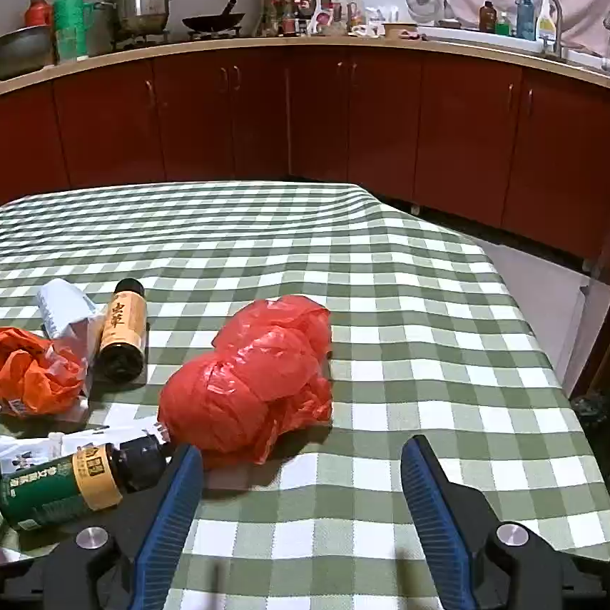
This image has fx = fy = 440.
**Question:** The red plastic bag located at 260,386 and the green bottle located at 70,3: which one is nearer to the camera? Tell me briefly.
**Answer:** It's the red plastic bag.

**Question:** How far does the red plastic bag located at 260,386 extend at its longest? Tell me briefly.
**Answer:** It's about 3.0 inches long.

